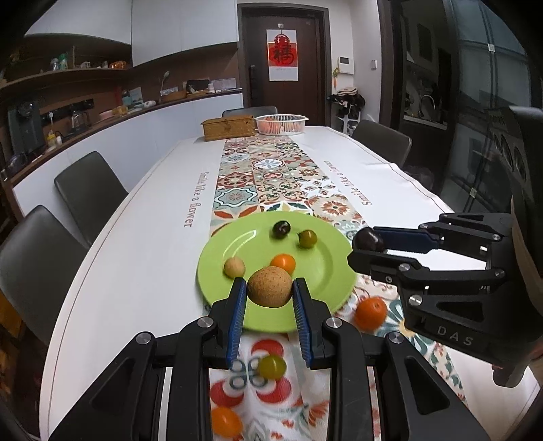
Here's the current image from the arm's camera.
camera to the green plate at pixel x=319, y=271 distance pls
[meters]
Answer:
around 0.28 m
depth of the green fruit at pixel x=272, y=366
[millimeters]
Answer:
around 169 mm
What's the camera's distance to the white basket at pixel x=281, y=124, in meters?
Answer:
around 0.89 m
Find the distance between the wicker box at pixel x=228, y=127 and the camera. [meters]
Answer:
around 0.92 m
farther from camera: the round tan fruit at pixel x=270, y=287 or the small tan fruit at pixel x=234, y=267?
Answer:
the small tan fruit
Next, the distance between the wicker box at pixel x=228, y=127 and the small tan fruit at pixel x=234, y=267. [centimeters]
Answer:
around 86 cm
